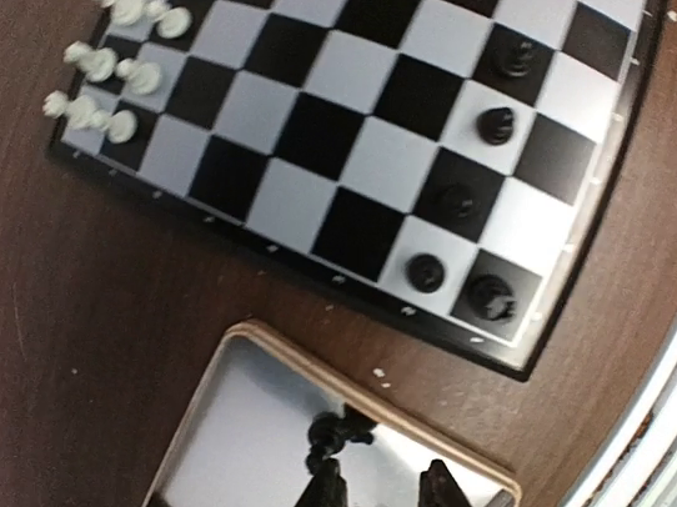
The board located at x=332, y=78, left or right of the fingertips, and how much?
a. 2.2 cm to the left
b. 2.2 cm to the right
a. 2.2 cm to the left
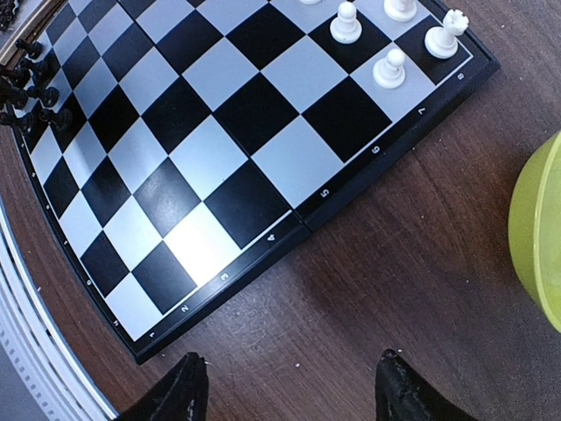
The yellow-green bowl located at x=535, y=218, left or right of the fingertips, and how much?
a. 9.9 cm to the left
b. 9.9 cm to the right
b. 9.9 cm to the right
